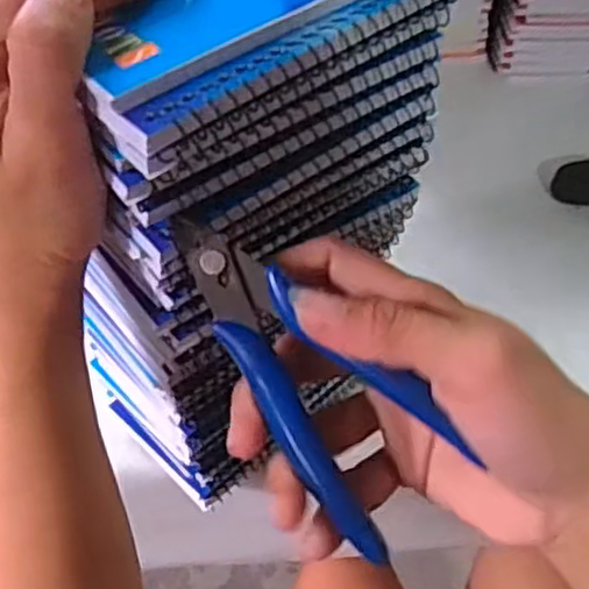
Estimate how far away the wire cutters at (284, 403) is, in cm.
23.8
